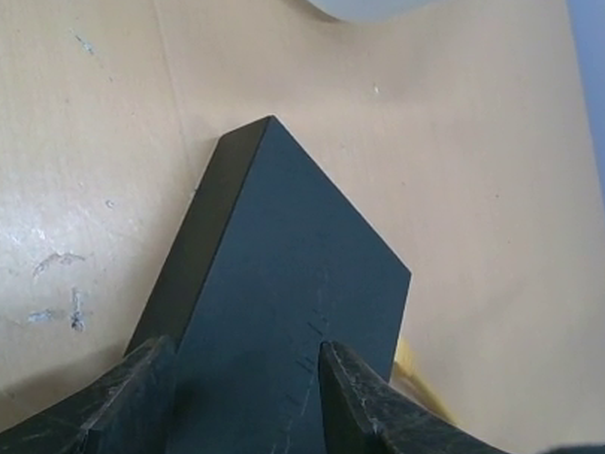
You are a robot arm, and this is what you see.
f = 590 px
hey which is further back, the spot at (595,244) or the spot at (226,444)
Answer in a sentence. Measured from the camera, the farther of the spot at (595,244) and the spot at (226,444) is the spot at (595,244).
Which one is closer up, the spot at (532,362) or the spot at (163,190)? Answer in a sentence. Of the spot at (163,190) and the spot at (532,362), the one nearer the lens is the spot at (163,190).
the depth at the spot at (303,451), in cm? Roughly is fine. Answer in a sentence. The camera sees the spot at (303,451) at a depth of 18 cm.
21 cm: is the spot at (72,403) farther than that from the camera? no
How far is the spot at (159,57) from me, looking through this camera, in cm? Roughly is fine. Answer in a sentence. The spot at (159,57) sits 20 cm from the camera.
